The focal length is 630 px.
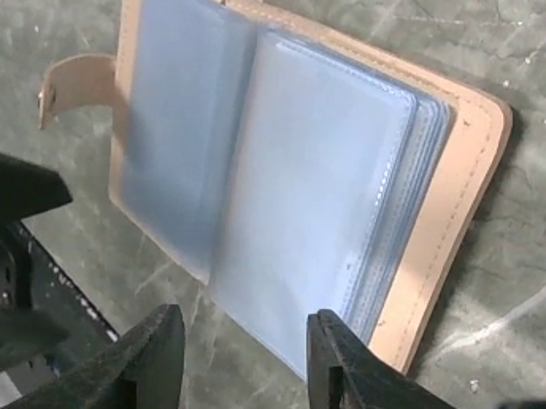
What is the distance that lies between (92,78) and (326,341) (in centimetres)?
16.7

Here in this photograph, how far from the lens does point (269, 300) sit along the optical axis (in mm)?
206

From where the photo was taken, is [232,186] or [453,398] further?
[232,186]

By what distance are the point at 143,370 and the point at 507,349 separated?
9.5cm

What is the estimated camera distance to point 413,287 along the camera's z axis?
6.49 inches

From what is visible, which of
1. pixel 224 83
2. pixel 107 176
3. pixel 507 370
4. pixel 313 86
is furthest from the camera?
pixel 107 176

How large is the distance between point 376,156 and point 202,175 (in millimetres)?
78

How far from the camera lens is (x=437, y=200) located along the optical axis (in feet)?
0.52

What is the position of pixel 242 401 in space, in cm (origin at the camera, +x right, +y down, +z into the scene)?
(-1.2, 7.7, 23.9)

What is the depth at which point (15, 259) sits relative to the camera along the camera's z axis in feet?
1.18

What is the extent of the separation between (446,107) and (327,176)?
0.131ft

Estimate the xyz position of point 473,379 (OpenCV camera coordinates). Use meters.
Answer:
(0.053, 0.046, 0.162)

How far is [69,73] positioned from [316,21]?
0.329 ft

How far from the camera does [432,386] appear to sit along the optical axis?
0.17 meters

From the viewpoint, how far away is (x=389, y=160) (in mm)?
162

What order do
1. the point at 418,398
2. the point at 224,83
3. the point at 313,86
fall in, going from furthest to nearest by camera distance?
the point at 224,83, the point at 313,86, the point at 418,398

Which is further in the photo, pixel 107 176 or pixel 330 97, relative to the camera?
pixel 107 176

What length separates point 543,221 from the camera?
143 millimetres

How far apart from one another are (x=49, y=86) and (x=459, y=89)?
0.487ft

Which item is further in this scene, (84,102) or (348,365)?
(84,102)

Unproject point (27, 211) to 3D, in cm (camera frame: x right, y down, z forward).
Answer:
(-9.4, 0.3, 23.9)

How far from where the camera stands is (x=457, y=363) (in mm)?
165

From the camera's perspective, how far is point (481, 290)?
0.16m
